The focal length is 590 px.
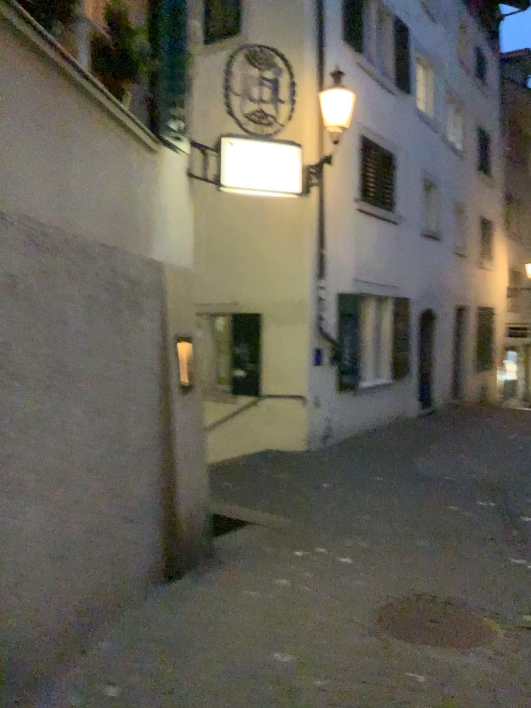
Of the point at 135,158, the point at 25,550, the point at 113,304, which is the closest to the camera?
the point at 25,550

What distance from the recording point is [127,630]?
10.2 feet

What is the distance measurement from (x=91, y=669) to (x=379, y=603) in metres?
1.91

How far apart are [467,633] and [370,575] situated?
1.12 meters

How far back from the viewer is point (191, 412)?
14.4 feet

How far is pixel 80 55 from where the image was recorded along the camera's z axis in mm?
2475

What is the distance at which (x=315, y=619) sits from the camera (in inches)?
136

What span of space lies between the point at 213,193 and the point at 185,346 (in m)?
1.33

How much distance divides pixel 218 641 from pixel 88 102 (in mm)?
2764

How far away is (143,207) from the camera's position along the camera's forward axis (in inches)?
141

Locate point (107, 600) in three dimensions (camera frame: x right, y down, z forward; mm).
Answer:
(-824, 1337, 3113)

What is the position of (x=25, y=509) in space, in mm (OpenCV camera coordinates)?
(-931, 632, 2299)

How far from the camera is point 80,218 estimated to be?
2789mm

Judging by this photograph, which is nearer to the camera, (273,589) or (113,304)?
(113,304)

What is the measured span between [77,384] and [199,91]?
2520 mm

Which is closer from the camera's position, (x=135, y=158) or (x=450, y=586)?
(x=135, y=158)

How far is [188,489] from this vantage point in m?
4.29

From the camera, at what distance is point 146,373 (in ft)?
12.3

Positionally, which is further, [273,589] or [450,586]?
[450,586]

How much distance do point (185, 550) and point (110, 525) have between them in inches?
51.3

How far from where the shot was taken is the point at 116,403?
3271mm

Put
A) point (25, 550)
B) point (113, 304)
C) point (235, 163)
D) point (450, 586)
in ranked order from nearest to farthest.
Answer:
point (25, 550) < point (113, 304) < point (450, 586) < point (235, 163)

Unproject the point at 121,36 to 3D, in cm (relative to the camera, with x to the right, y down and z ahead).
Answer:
(-77, -167, 318)
